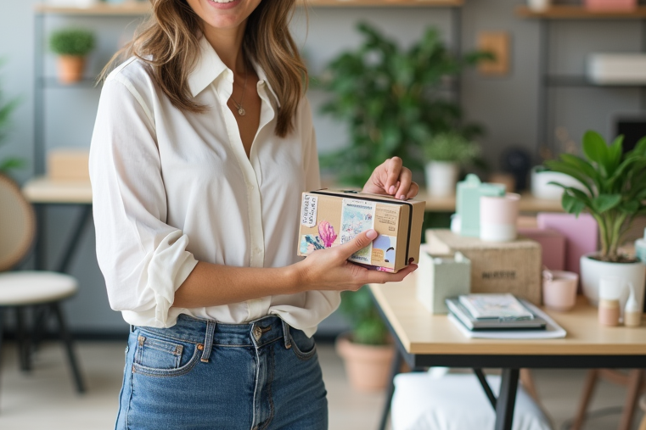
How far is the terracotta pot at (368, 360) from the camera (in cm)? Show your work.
Opposite edges: (335, 349), (394, 349)
Real span ≈ 27.2 cm
Apparent span = 394 - 335 = 59 px
Focal length ≈ 890 px
Distance = focal length · real span / apparent span = 890 · 27.2 / 59 = 410.3 cm
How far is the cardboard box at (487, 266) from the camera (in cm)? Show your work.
Opposite edges: (429, 252), (542, 266)
Real span ≈ 29.6 cm
Apparent span = √((542 - 429)² + (266 - 252)²) = 114 px
Distance = focal length · real span / apparent span = 890 · 29.6 / 114 = 231.1 cm
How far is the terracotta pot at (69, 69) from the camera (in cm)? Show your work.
Opposite edges: (55, 63), (85, 63)
Real span ≈ 15.4 cm
Apparent span = 85 - 55 = 30 px
Distance = focal length · real span / apparent span = 890 · 15.4 / 30 = 456.9 cm
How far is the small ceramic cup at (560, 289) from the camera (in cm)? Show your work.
Opposite edges: (560, 270), (560, 310)
Real span ≈ 10.4 cm
Apparent span = 310 - 270 = 40 px
Distance = focal length · real span / apparent span = 890 · 10.4 / 40 = 231.4 cm
